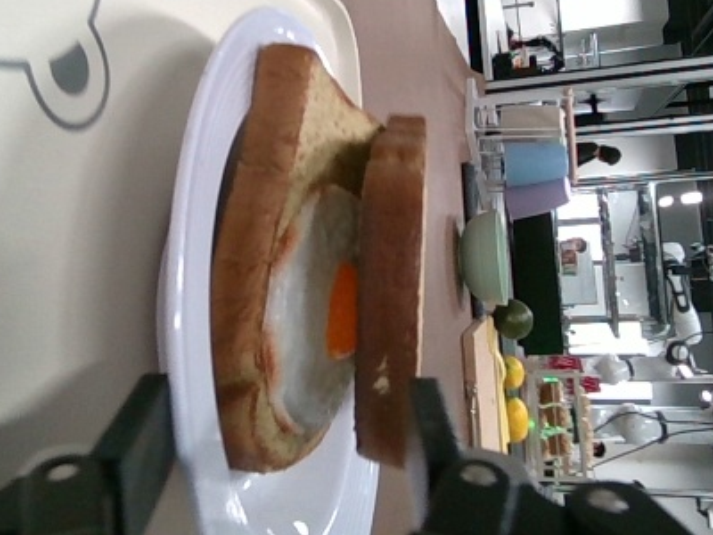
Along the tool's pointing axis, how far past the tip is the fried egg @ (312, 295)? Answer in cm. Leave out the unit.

6.2

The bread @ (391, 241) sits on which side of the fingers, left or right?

right

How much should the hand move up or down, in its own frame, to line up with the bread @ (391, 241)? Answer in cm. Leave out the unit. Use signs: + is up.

3.8

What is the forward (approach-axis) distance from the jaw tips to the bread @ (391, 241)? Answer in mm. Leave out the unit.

48

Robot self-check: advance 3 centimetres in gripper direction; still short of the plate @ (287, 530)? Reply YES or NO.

YES

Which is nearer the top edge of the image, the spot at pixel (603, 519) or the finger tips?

the finger tips

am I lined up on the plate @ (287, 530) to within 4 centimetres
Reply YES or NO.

NO

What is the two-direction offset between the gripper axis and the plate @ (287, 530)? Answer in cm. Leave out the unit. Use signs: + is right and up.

-0.6, -6.9

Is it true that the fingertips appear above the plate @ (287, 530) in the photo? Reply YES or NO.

YES

